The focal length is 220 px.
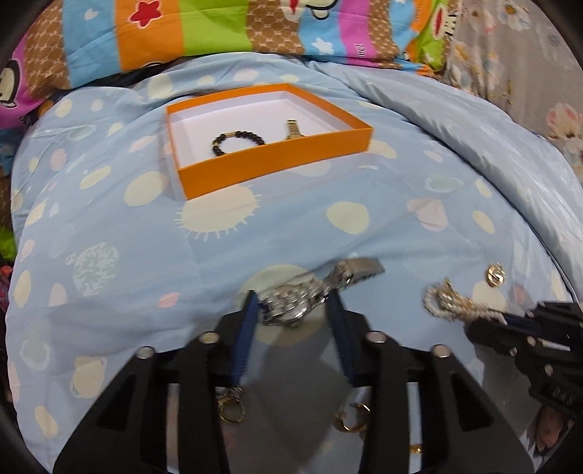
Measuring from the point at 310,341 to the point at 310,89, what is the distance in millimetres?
392

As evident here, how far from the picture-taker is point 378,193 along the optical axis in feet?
0.61

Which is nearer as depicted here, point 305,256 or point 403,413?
point 403,413

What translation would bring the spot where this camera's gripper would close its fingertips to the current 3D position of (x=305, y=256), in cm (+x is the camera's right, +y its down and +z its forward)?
(0.9, -2.2, 1.0)

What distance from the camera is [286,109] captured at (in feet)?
0.99

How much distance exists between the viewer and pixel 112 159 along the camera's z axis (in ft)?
0.72

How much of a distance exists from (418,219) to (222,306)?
163 mm

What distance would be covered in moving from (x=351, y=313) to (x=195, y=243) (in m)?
0.11

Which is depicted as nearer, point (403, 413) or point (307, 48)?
point (403, 413)

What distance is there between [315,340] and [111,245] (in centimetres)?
16.8

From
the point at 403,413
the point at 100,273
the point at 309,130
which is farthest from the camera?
the point at 309,130

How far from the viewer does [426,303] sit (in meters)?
0.12

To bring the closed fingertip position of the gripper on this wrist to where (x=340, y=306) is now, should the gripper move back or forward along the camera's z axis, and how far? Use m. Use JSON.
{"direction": "back", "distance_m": 0.032}

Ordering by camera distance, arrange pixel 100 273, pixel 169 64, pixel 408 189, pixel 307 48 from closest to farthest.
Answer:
1. pixel 100 273
2. pixel 408 189
3. pixel 169 64
4. pixel 307 48

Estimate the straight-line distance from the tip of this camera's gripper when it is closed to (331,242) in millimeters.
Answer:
45

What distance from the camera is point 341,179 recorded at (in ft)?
0.64

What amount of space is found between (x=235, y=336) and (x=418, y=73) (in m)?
0.96

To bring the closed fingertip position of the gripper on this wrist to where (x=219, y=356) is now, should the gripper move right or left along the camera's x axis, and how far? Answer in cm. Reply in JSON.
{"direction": "left", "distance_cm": 2.6}

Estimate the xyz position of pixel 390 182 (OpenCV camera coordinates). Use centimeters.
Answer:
(9.6, -5.3, 20.0)

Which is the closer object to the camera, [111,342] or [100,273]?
[111,342]

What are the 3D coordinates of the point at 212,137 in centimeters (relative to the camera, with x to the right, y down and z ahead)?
(-9.5, -12.0, 24.2)

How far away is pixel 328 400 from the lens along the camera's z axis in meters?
0.09

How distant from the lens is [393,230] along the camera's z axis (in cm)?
15.7

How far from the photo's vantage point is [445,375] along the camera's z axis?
0.05 m

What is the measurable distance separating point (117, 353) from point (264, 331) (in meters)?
0.10

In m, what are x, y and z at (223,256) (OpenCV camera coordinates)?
(-0.044, 0.013, 0.141)

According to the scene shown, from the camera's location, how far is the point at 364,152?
231mm
